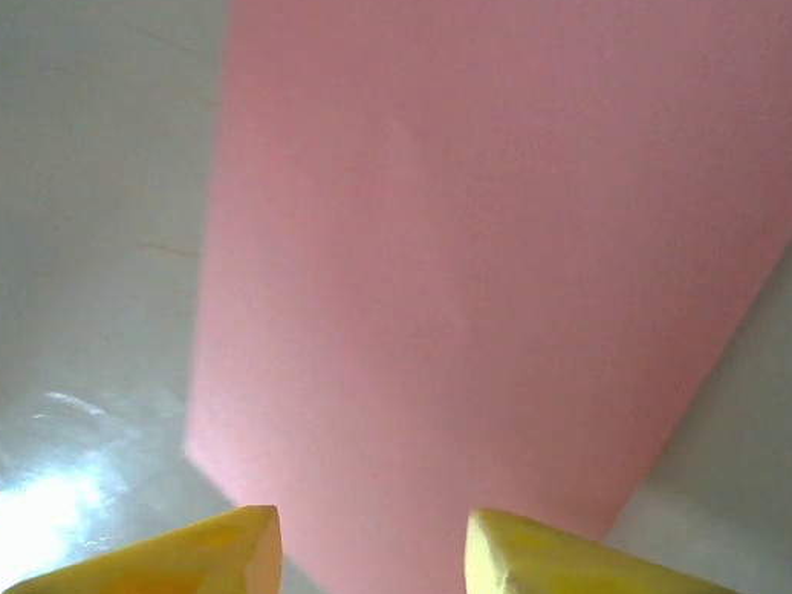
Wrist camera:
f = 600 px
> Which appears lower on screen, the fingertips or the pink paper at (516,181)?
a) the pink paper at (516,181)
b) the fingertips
b
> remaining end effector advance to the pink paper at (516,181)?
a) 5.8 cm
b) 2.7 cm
b
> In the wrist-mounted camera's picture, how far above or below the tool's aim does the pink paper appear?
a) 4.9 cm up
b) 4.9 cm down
a
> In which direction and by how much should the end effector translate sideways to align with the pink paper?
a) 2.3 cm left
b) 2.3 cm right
b
